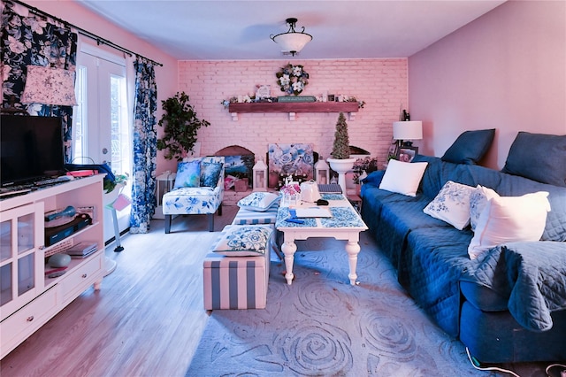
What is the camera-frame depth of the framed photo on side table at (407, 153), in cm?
507.8
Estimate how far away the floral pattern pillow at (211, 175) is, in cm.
462.5
